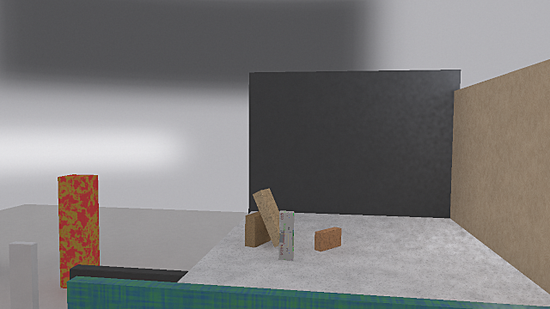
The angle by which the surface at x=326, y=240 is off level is 90°.
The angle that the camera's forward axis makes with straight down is 87°.
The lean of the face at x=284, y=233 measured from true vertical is 0°.
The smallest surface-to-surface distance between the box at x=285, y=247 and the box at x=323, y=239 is 9 cm.
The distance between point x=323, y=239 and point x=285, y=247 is 13 cm.
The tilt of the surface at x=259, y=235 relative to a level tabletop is 90°.
